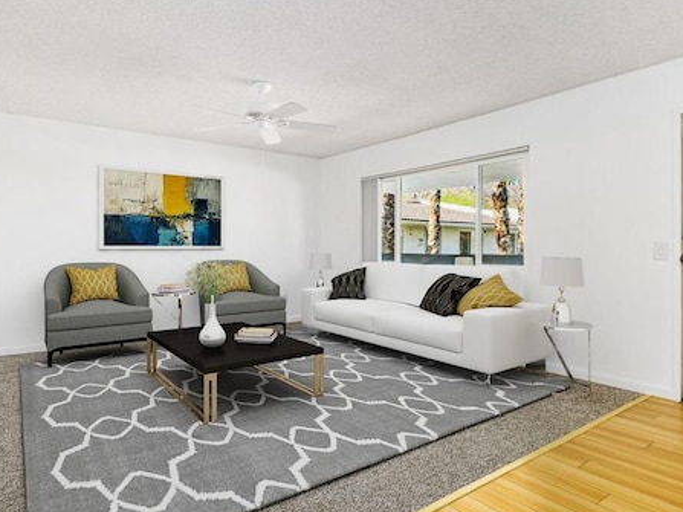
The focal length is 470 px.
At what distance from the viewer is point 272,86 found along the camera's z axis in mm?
3925

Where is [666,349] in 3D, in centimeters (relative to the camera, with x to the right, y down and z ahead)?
(239, 68, 346)

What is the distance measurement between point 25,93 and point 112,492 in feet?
12.1

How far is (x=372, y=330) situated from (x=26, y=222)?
3.74m

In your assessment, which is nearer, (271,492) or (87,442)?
(271,492)

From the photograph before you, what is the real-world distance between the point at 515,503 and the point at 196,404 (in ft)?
6.86

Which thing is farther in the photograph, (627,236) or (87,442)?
(627,236)

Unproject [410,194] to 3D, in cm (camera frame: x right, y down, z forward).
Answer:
(88, -79, 602)

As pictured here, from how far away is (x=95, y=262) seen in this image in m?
5.27

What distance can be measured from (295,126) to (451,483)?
2926 mm

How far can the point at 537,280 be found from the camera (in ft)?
14.3

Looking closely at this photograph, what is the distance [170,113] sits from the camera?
4759 millimetres

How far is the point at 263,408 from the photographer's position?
3158 mm

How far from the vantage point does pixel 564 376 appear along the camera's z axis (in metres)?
4.03

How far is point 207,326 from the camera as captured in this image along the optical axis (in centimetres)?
344

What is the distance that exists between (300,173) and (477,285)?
140 inches

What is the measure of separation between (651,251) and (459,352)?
1.63m

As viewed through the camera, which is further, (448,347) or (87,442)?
(448,347)

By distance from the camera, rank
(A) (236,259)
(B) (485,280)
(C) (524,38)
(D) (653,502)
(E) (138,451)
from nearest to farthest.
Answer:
(D) (653,502), (E) (138,451), (C) (524,38), (B) (485,280), (A) (236,259)

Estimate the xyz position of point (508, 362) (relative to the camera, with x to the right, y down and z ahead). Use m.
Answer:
(1.31, 0.84, 3.73)

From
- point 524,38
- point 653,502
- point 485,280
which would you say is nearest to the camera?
point 653,502

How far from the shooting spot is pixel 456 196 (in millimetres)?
5388

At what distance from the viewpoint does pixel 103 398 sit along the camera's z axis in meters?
3.37
